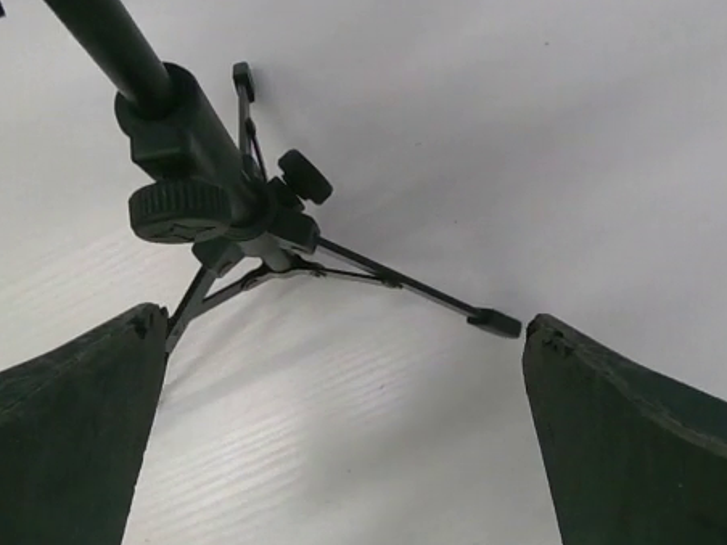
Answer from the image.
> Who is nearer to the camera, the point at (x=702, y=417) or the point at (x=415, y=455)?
the point at (x=702, y=417)
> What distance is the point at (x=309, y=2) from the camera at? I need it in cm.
about 31.6 cm
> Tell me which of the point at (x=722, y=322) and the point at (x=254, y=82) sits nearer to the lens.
the point at (x=722, y=322)
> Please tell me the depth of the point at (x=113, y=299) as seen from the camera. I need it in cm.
about 29.1 cm
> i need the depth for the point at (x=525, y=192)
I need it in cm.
about 28.7 cm
